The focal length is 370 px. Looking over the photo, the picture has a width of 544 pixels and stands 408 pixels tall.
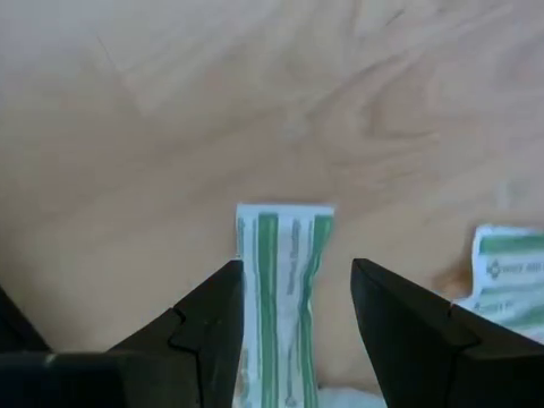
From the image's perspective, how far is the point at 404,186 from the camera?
0.135 meters

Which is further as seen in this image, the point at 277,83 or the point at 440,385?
the point at 277,83

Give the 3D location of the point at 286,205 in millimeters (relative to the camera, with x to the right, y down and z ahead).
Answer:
(5, 1, 133)

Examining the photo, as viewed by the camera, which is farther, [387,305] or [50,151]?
[50,151]

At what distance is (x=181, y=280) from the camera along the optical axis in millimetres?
139

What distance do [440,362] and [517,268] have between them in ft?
0.354

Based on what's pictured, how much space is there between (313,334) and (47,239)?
0.359ft

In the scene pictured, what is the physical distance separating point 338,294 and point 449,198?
0.182 ft

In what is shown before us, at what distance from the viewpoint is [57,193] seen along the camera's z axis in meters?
0.124

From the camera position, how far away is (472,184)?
137mm

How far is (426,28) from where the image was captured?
119 mm

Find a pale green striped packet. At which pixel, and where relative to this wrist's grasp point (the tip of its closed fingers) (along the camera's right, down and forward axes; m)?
(283, 272), offset (-0.003, 0.006, 0.028)

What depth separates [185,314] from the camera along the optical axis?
0.231 ft

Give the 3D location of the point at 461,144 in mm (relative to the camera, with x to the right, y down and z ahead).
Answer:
(67, -21, 132)

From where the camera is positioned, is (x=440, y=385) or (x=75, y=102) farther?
(x=75, y=102)

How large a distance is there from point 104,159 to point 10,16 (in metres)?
0.049

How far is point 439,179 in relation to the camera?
13.5 cm

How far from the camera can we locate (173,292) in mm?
141
